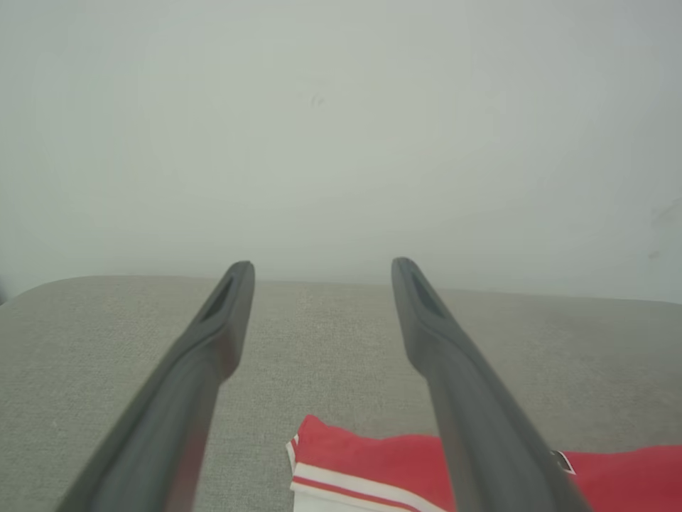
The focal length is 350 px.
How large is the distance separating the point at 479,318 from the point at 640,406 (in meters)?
0.18

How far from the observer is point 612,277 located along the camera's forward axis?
758mm

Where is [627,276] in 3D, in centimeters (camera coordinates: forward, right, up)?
(76.0, 63.6, -4.5)

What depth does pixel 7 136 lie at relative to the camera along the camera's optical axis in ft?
1.91

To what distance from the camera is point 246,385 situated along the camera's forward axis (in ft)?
1.07

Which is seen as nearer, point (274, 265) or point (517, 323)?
point (517, 323)

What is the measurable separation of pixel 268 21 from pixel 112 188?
406mm

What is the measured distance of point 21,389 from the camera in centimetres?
30.6

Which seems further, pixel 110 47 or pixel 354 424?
pixel 110 47

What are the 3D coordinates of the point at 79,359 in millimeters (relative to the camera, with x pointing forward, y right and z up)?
(344, -262, -104)

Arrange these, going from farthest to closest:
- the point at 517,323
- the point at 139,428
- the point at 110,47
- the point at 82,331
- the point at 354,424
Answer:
the point at 110,47 → the point at 517,323 → the point at 82,331 → the point at 354,424 → the point at 139,428

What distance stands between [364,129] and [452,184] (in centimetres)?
19.6

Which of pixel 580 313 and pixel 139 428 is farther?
pixel 580 313

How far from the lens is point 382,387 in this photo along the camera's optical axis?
0.34m

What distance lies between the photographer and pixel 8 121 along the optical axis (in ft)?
1.88

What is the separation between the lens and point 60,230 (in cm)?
66.6

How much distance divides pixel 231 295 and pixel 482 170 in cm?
64.8

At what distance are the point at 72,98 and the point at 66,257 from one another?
31.6cm

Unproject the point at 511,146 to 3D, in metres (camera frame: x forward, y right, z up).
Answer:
(0.625, 0.310, 0.199)

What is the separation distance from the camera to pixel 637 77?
1.913ft

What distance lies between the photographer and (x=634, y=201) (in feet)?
2.24

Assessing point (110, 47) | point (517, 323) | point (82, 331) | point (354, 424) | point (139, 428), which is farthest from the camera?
point (110, 47)

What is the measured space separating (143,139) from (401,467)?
626mm
